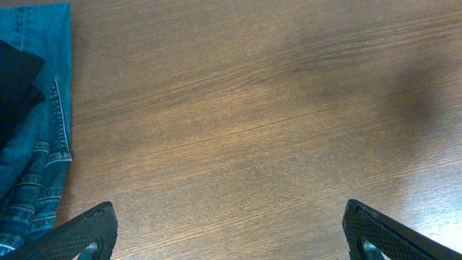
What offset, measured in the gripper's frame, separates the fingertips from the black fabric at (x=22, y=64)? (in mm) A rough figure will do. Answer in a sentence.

The three-part move needed to put the fingertips on the black fabric is 251 mm to the left, 21 mm up and 213 mm forward.

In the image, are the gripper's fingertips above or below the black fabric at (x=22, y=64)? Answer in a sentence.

The gripper's fingertips appear below the black fabric at (x=22, y=64) in the image.

